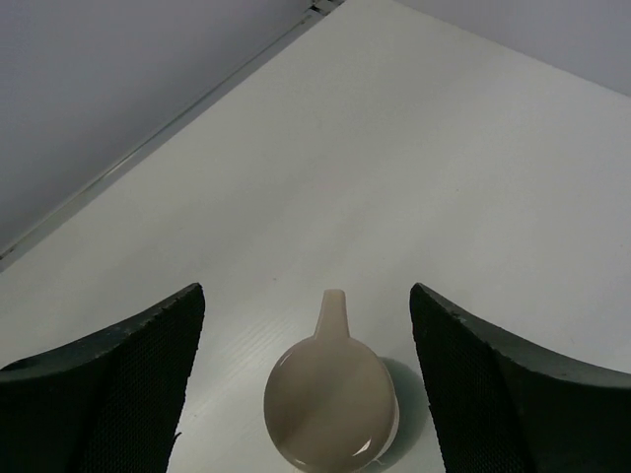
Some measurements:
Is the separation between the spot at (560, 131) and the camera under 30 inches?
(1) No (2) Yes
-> 2
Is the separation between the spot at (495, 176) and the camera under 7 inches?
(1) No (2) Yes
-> 1
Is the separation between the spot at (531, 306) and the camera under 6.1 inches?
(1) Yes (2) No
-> 2
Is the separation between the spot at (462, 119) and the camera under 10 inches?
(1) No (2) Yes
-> 1
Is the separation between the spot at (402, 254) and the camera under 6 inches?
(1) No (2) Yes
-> 1
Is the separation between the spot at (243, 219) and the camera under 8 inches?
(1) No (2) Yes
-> 1
